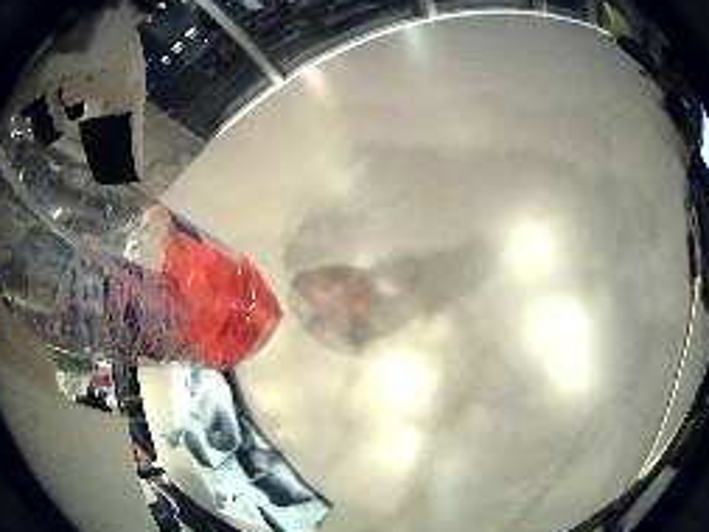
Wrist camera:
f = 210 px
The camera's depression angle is 63 degrees.
